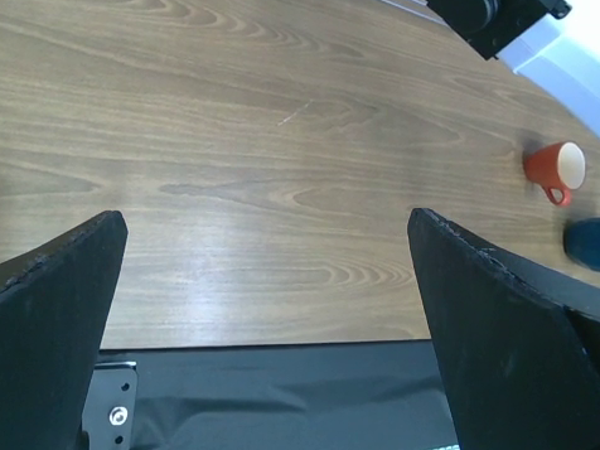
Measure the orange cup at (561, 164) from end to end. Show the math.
True size ~ 6.9 cm
Opposite edges: (540, 187), (578, 147)
Size in the image = sqrt((578 - 540)**2 + (187 - 147)**2) = 55 px
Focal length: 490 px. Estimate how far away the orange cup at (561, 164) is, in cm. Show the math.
Distance from the camera = focal length * true size / size in the image = 490 * 6.9 / 55 = 61.5 cm
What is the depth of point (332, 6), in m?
0.534
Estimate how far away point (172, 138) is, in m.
0.436
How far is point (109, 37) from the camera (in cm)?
41.5
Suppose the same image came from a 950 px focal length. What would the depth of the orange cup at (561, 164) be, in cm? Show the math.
Distance from the camera = focal length * true size / size in the image = 950 * 6.9 / 55 = 119.2 cm
